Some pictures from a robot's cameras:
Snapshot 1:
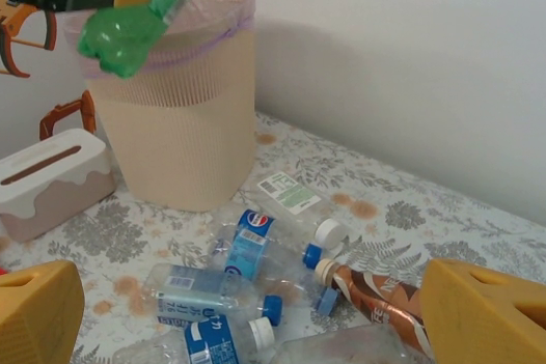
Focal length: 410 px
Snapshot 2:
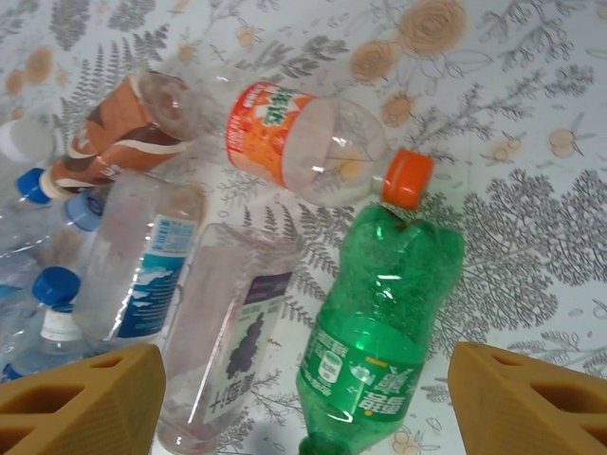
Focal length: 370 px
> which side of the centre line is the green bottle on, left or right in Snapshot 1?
left
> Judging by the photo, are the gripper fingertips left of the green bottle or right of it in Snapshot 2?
left
